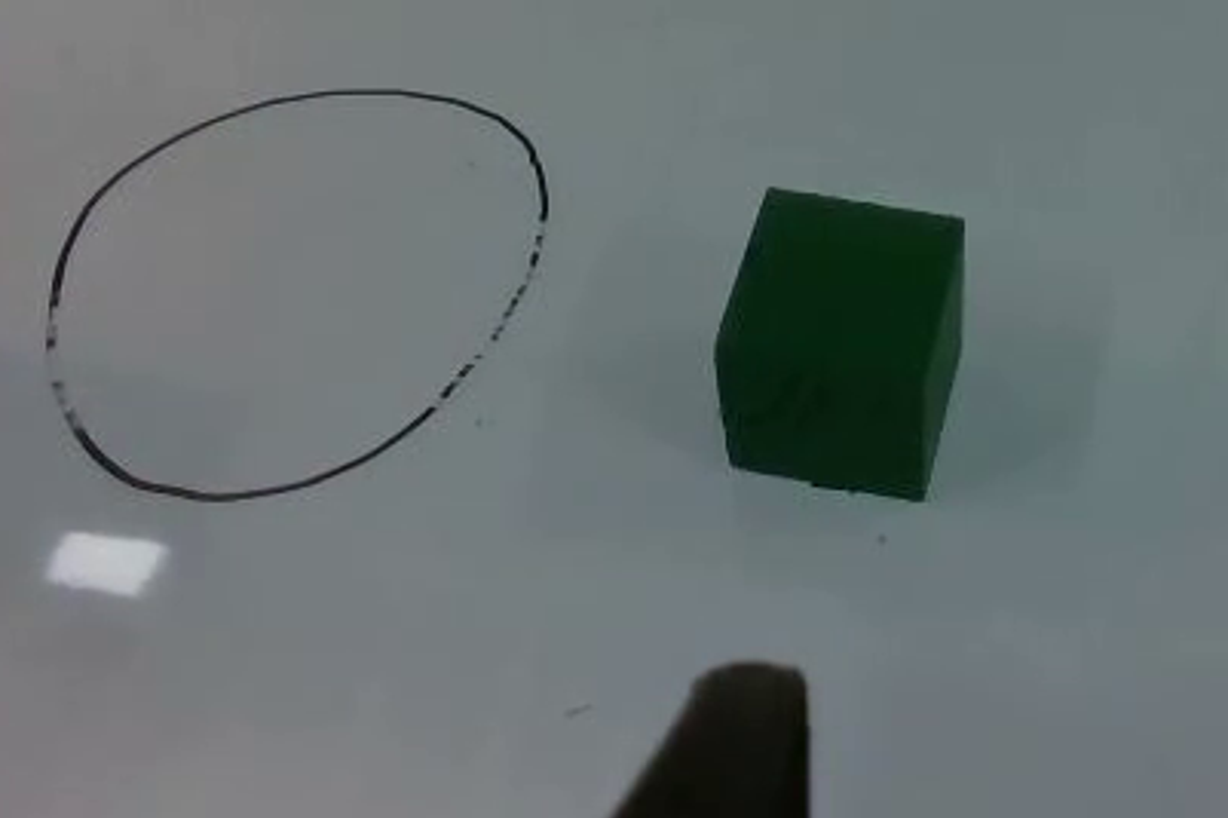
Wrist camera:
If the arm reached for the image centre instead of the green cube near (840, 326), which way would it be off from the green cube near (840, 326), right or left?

left

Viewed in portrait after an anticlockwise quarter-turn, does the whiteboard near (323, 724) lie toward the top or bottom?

bottom

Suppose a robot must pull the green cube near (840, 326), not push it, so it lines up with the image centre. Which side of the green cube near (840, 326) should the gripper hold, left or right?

left

